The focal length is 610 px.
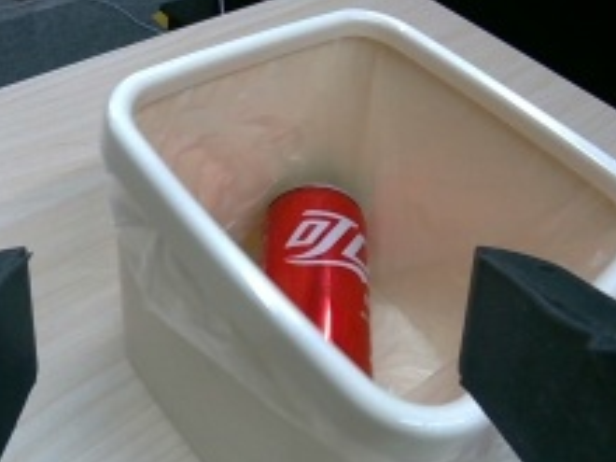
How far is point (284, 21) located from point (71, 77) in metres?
0.203

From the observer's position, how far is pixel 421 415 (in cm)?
15.5

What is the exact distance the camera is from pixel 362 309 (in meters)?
0.289

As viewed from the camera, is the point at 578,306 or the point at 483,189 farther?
the point at 483,189

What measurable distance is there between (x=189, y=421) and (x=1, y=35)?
1.516 metres

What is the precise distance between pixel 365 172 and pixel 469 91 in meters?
0.074

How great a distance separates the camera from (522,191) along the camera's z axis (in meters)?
0.275

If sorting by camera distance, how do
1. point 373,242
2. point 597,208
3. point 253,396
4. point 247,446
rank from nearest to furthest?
point 253,396, point 247,446, point 597,208, point 373,242

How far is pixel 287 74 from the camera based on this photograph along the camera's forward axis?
0.890ft

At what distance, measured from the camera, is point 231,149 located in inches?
10.95

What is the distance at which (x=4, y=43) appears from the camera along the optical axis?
143.4 centimetres

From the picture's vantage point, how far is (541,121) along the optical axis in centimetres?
25.7

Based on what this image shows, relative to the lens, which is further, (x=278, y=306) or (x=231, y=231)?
(x=231, y=231)

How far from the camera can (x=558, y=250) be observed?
27.3 centimetres

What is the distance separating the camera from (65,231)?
1.123ft

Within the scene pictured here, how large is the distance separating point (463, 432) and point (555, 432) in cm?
7.9

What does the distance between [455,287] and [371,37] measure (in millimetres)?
130

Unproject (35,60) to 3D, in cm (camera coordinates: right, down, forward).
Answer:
(-67.6, -42.8, 142.2)

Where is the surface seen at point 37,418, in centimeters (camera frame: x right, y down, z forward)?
(-12.7, 8.9, 26.8)

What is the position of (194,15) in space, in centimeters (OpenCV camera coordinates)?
(-31.9, -60.5, 168.0)

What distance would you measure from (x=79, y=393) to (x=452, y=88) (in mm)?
222

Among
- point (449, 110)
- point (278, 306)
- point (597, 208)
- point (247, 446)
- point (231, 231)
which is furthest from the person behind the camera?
point (231, 231)
